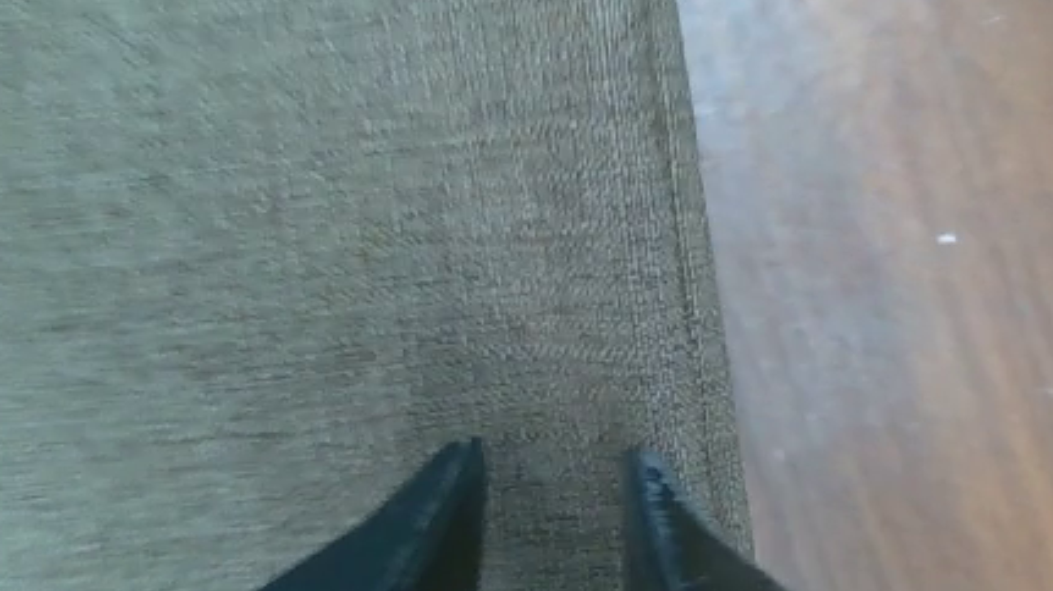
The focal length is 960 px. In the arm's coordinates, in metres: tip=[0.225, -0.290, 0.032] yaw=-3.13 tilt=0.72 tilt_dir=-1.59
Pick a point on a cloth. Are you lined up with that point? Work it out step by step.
Cloth: pixel (255, 157)
Spot straight below the gripper: (552, 443)
Gap right in the picture ≈ -0.048 m
Gap up in the picture ≈ 0.049 m
Picture right, in the arm's axes = (cos(yaw), sin(yaw)) = (cos(-3.13), sin(-3.13)) = (-1.000, -0.012)
Picture up, in the arm's axes = (-sin(yaw), cos(yaw)) = (0.012, -1.000)
Move = gap right * picture right + gap up * picture up = -0.048 * (-1.000, -0.012) + 0.049 * (0.012, -1.000) = (0.049, -0.048) m
New position = tip + move = (0.225, -0.290) + (0.049, -0.048) = (0.274, -0.338) m
Length of the move = sqrt(0.049^2 + (-0.048)^2) = 0.069 m
Lined up (within 0.02 m)? 0.069 >= 0.02, so no
